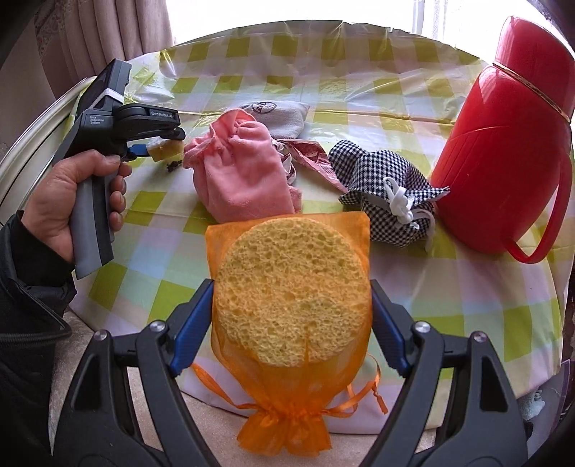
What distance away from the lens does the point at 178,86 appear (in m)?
0.397

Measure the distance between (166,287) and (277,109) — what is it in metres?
0.253

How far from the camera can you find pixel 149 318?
0.525 ft

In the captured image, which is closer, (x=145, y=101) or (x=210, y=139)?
(x=210, y=139)

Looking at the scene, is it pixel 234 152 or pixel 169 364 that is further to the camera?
pixel 234 152

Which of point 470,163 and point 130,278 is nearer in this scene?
point 470,163

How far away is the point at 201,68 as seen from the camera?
1.330 ft

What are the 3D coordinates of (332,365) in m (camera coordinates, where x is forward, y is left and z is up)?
(0.082, -0.018, -0.063)

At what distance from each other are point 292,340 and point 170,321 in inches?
2.00

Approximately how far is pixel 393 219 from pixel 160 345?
0.159 meters

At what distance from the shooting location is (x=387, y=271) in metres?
0.172

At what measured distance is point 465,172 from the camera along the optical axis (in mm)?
145

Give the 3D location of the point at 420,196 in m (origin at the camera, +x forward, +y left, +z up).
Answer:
(0.149, -0.100, 0.021)

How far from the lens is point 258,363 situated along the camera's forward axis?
0.080 metres

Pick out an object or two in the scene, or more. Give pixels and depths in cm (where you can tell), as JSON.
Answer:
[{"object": "round sponge", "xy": [293, 291], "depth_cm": 9.2}, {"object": "orange mesh pouch", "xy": [288, 413]}]

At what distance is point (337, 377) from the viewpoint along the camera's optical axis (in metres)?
0.086

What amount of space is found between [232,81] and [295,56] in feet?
0.489

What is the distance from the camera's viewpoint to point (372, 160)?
15.8cm
